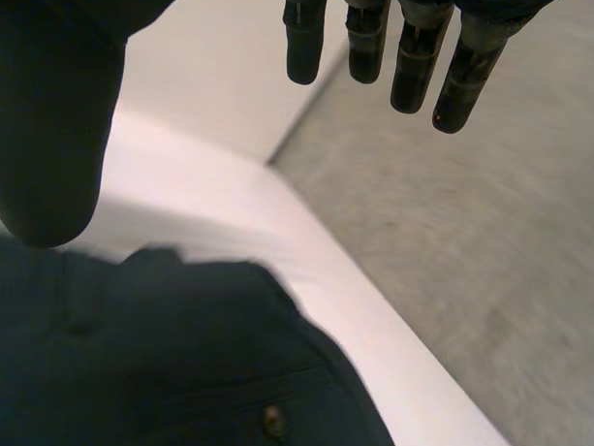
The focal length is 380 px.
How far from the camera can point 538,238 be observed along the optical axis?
54.4cm

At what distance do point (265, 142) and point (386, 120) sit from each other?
28.5 cm

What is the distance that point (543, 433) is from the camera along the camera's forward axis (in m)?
0.503

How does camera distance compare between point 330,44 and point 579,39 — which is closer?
point 579,39

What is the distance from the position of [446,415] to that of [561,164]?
381mm

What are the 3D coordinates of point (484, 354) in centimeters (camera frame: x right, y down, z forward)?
(27.5, 19.2, 56.4)

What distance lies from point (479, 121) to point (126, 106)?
60.9cm

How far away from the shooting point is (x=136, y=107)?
686 mm

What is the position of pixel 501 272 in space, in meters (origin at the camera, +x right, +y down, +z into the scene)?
(0.302, 0.074, 0.568)

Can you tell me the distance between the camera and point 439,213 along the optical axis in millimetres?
645

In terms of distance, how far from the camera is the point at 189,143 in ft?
2.374

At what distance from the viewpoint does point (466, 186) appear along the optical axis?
2.045 feet

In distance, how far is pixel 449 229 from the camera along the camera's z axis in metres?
0.630

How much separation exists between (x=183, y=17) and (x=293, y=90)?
0.286 meters

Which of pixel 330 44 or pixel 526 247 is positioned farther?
pixel 330 44

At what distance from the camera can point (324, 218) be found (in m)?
0.806

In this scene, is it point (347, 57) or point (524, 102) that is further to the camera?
point (347, 57)

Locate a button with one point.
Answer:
(271,420)
